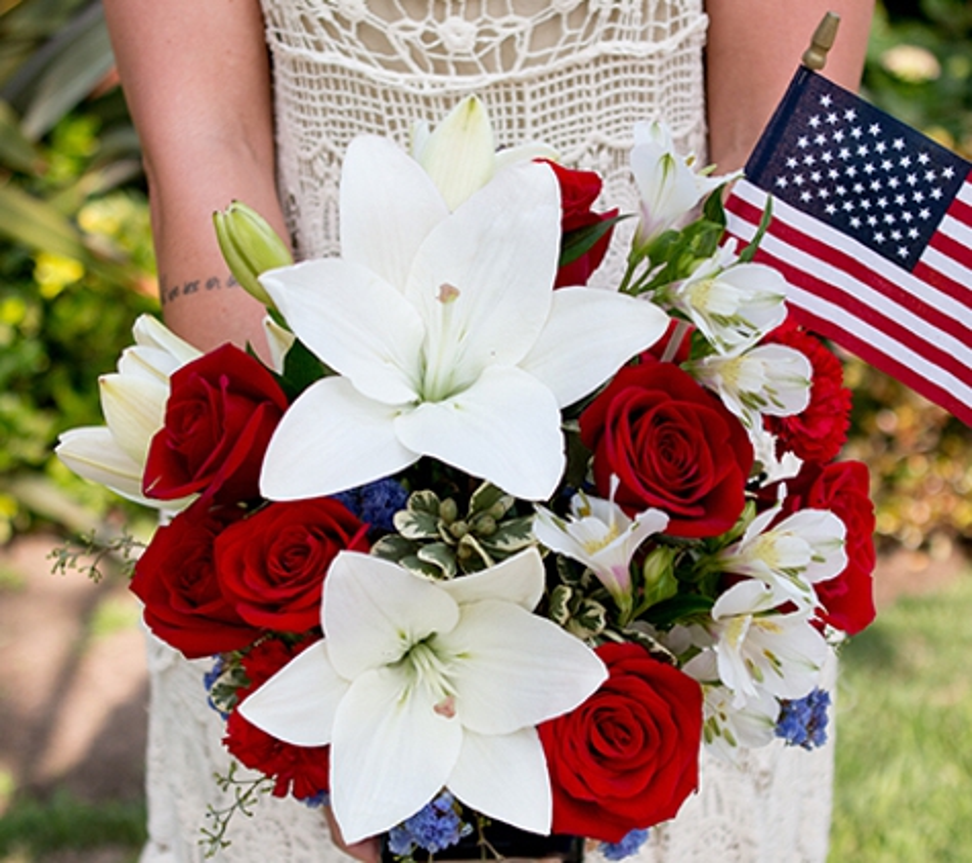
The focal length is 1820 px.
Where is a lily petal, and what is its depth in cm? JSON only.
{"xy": [490, 273], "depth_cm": 63.3}
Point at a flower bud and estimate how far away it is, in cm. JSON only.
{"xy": [250, 248], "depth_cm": 65.9}
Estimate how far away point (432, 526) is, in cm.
62.1
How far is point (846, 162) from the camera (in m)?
0.778
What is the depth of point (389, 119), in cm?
88.7
